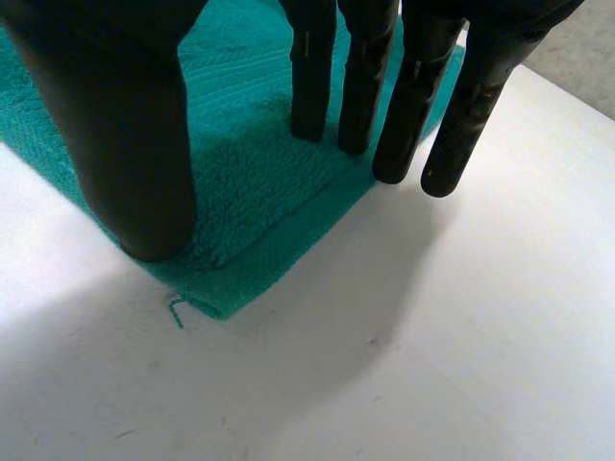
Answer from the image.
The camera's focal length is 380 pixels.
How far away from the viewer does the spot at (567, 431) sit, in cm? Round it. 11 cm.
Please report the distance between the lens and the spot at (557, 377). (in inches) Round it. Somewhere near 5 in.
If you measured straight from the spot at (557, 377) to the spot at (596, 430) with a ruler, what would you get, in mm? Close to 17 mm.
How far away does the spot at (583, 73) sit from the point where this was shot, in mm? 484 mm.
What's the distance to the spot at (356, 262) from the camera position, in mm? Roughly 128 mm.
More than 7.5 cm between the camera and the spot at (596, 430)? Yes.
